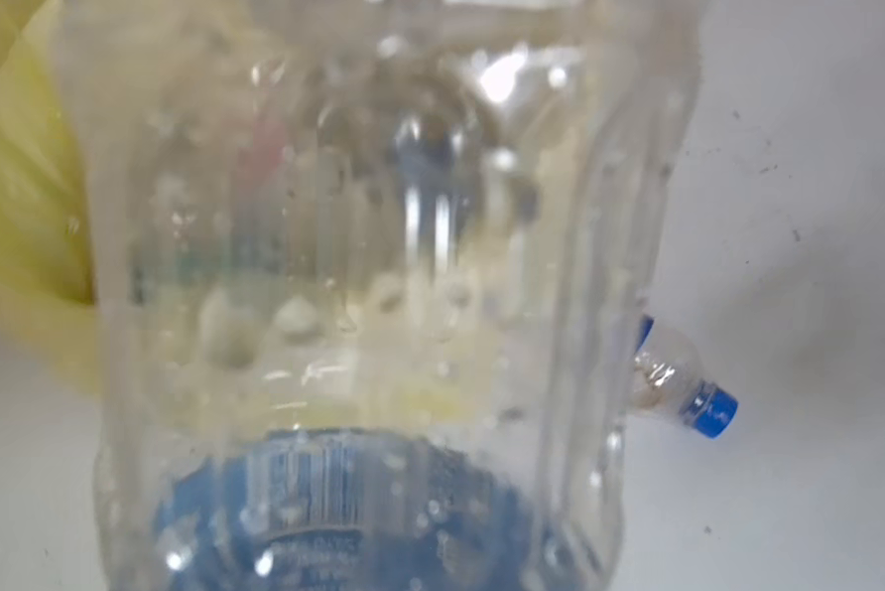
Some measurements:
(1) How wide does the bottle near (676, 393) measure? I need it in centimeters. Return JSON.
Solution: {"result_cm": 4.5}
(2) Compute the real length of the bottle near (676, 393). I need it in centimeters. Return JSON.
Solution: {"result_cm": 6.8}
